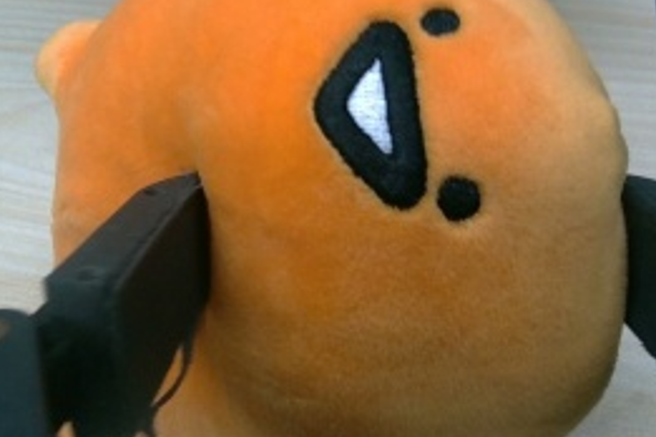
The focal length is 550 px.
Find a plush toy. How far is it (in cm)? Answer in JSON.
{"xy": [333, 64], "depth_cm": 7.3}
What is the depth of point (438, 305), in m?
0.07
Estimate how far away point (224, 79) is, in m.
0.08
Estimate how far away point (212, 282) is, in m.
0.09
